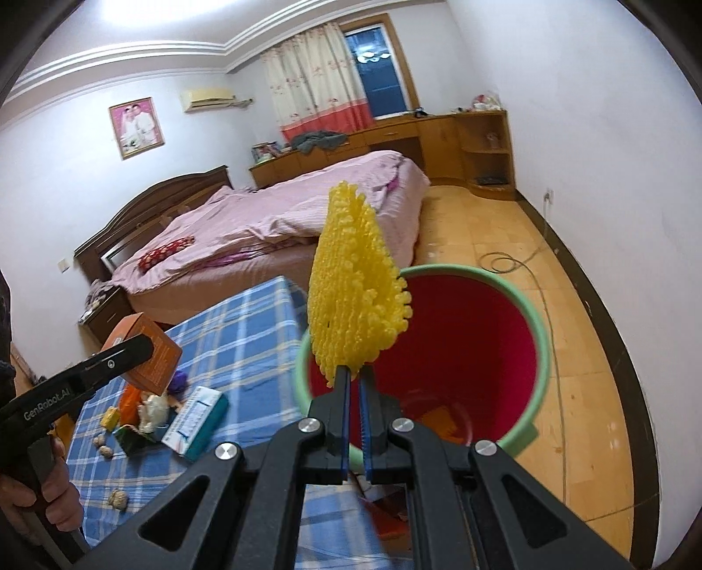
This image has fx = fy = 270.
- Work out how far the surface at (257, 119) is from the camera's viewpoint. Answer in meters. Digits only.
= 3.08
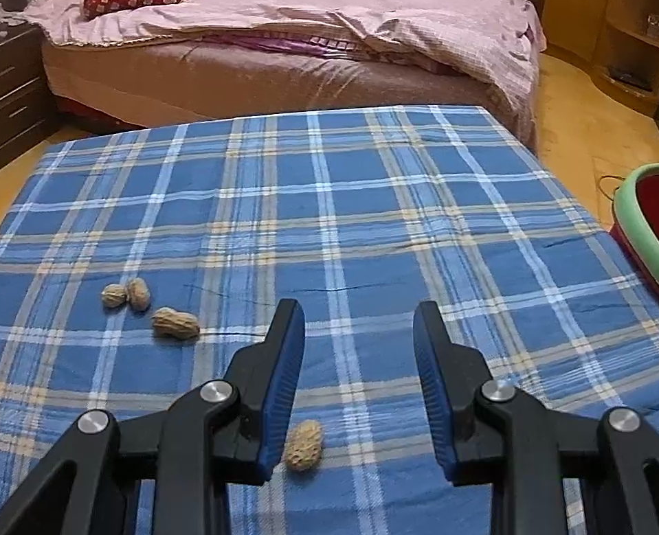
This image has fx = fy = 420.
- Work out how far the surface at (85, 233) is from the camera's viewpoint. Answer in meters. Digits only.
= 0.33
